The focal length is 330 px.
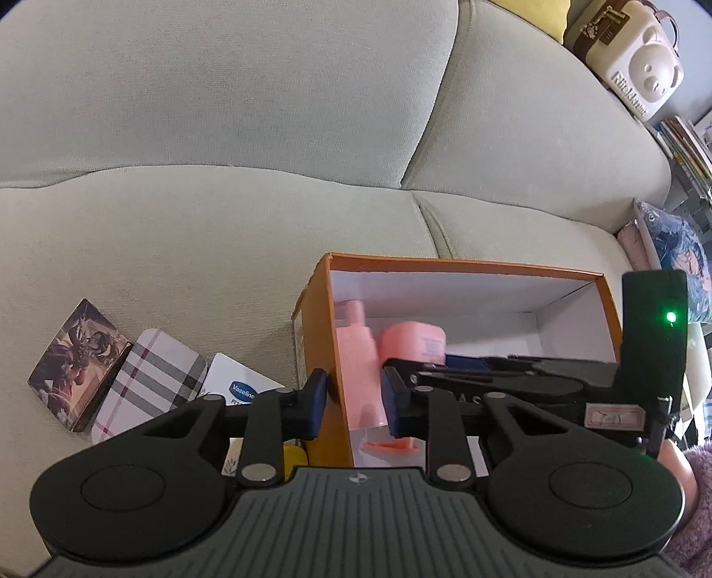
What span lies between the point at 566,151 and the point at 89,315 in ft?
2.175

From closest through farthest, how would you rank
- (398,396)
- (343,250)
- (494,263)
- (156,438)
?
(156,438)
(398,396)
(494,263)
(343,250)

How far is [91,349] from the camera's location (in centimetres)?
16.8

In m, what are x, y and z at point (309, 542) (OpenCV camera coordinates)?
(-0.008, 0.039, 0.042)

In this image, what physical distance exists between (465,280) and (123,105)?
36.7 cm

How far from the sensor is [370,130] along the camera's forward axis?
1.153ft

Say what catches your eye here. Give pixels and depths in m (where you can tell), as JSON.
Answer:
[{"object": "picture box", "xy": [75, 364]}, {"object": "plaid tin", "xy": [151, 382], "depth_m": 0.182}, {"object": "bear-faced case", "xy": [636, 66]}, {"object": "white packet", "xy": [235, 384], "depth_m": 0.214}]

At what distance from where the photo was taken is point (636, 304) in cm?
11.9

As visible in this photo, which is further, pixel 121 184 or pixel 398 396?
pixel 121 184

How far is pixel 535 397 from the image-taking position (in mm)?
138

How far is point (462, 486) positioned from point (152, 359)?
8.26 inches

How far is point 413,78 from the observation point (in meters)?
0.315

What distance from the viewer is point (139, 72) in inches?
8.26

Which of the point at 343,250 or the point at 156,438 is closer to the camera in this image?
the point at 156,438

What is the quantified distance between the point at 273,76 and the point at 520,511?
36.4cm

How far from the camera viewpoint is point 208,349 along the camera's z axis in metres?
0.229

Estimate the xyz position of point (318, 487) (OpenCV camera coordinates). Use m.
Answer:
(-0.008, 0.037, 0.056)

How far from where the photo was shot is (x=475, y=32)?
11.41 inches
